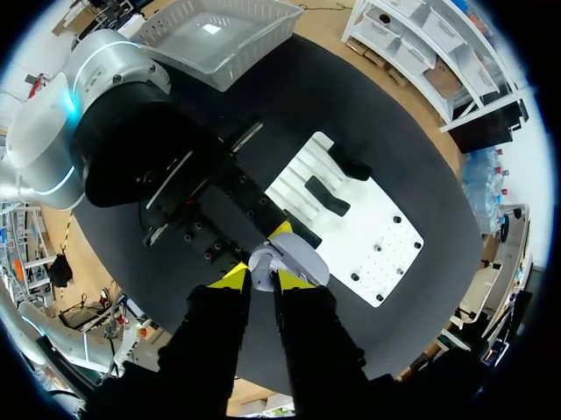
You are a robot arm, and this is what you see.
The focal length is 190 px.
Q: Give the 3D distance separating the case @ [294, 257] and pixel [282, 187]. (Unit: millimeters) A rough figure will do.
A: around 166 millimetres
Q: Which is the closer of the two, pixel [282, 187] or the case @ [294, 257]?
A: the case @ [294, 257]
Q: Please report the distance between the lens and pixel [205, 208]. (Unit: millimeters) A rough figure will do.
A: around 275 millimetres
